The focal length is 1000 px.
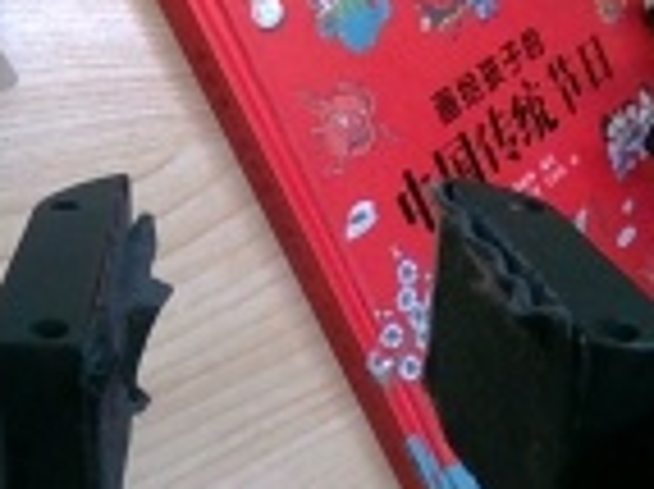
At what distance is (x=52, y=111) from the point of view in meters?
0.214

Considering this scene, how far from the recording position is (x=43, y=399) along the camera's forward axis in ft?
0.251

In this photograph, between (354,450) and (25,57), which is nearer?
(25,57)

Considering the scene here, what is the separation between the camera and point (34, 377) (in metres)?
0.076

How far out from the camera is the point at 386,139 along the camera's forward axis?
10.44 inches

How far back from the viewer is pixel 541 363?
8.5 centimetres

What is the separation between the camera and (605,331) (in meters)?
0.081

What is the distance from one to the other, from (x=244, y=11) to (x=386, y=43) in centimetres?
4.7

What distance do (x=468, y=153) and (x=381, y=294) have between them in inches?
2.10

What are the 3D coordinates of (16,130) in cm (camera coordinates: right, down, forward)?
(-6.7, -2.5, 20.8)

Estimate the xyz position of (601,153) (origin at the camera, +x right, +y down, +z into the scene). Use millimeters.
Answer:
(85, -29, 327)

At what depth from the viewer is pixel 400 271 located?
0.865ft

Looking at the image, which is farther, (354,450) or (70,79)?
(354,450)

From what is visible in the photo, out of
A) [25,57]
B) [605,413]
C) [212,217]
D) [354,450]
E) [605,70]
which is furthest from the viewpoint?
[605,70]

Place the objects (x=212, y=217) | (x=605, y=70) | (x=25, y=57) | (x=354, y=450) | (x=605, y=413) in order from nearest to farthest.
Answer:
(x=605, y=413), (x=25, y=57), (x=212, y=217), (x=354, y=450), (x=605, y=70)

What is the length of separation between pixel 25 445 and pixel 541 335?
43mm

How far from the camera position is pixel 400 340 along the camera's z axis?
26.2 cm

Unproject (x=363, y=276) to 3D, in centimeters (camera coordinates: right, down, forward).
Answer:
(0.8, 0.8, 25.5)

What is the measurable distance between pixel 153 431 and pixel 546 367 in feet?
0.506

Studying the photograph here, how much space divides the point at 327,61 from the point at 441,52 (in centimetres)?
4.3

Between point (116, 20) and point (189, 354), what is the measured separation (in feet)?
0.262

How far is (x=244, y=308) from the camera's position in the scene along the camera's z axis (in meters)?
0.243
